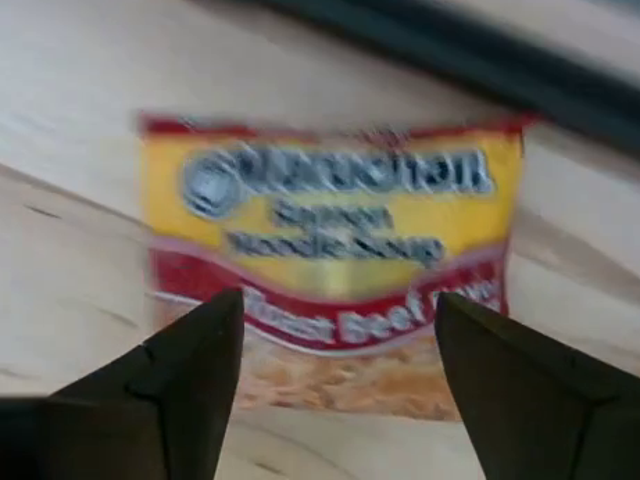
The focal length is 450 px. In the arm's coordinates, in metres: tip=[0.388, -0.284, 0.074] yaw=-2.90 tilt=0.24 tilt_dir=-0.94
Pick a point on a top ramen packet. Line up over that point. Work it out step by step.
Top ramen packet: pixel (347, 222)
Spot straight below the gripper: (344, 276)
Gap right in the picture ≈ 0.001 m
Gap up in the picture ≈ 0.016 m
Picture right, in the arm's axes = (cos(yaw), sin(yaw)) = (cos(-2.90), sin(-2.90)) = (-0.971, -0.239)
Picture up, in the arm's axes = (-sin(yaw), cos(yaw)) = (0.239, -0.971)
Move = gap right × picture right + gap up × picture up = 0.001 × (-0.971, -0.239) + 0.016 × (0.239, -0.971) = (0.003, -0.016) m
Target = tip + move = (0.388, -0.284) + (0.003, -0.016) = (0.391, -0.300) m
Length of the move = √(0.003² + (-0.016)²) = 0.016 m
Already lined up (within 0.02 m)? 0.016 < 0.02, so yes
